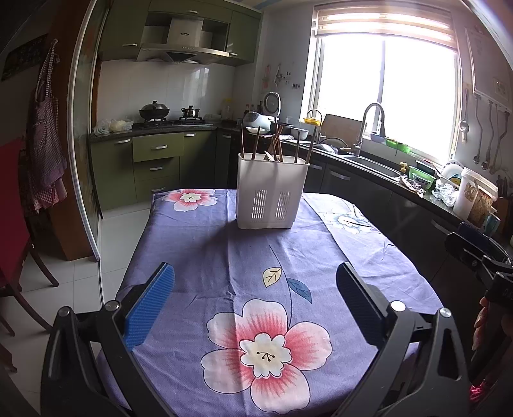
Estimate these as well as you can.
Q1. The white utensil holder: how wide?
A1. ~5.4 in

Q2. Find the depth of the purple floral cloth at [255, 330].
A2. ~8.9 in

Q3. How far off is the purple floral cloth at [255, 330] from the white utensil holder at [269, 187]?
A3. ~10.6 in

